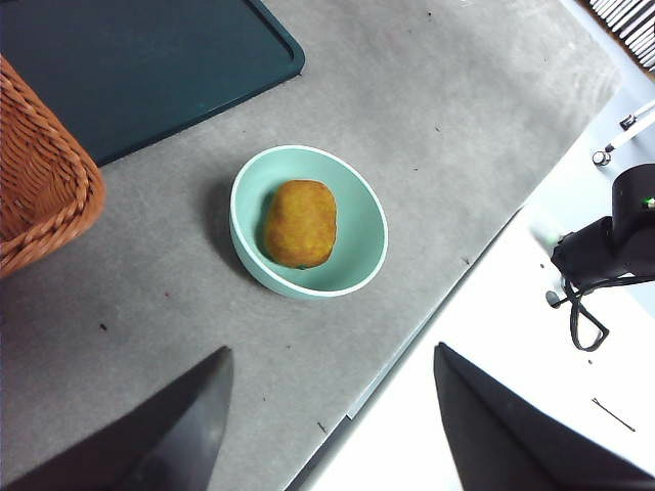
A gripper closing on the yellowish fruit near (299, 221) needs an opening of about five centimetres.
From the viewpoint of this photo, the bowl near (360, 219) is thirty-eight centimetres away.
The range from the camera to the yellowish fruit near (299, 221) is thirty-four centimetres.
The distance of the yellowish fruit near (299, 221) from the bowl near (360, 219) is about six centimetres.
